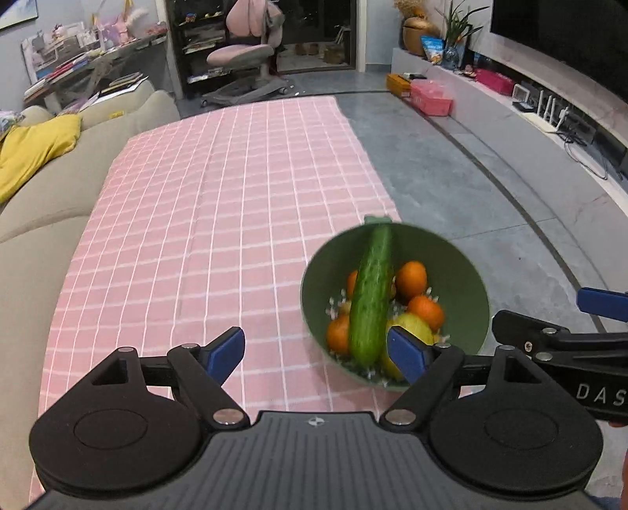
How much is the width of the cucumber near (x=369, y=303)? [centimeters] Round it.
I'd say 4 cm.
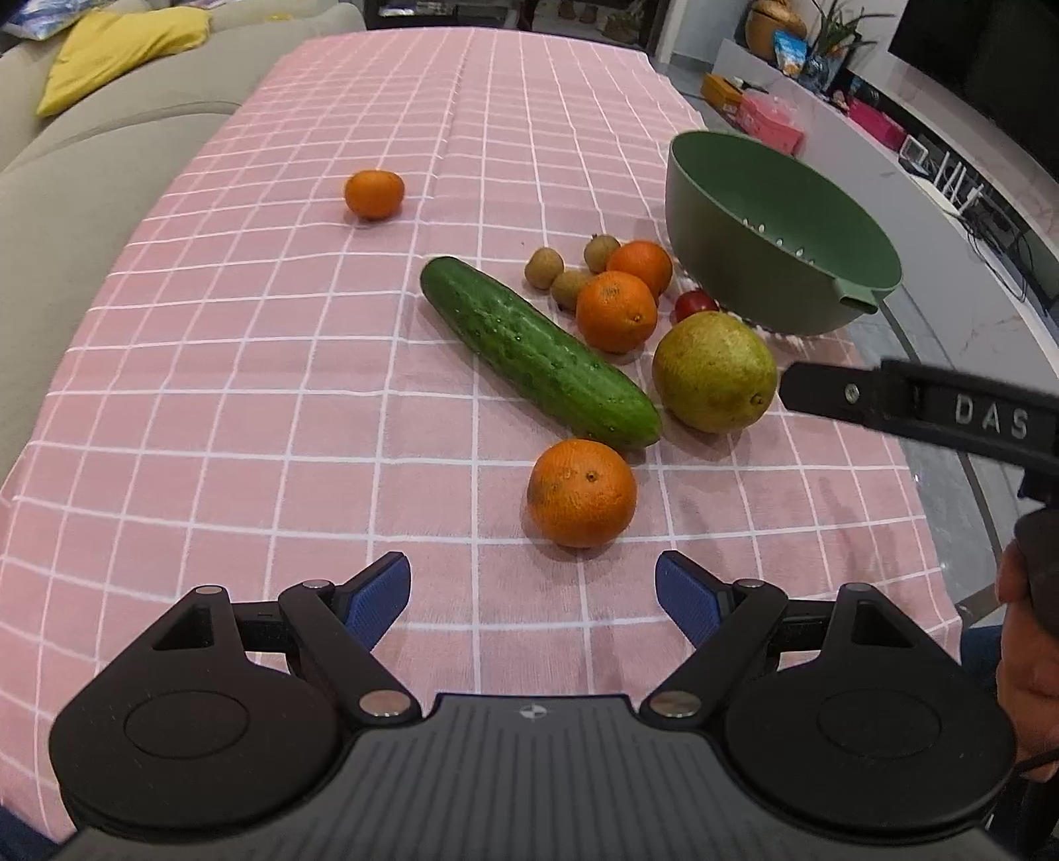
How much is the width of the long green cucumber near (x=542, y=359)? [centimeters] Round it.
I'd say 4 cm.
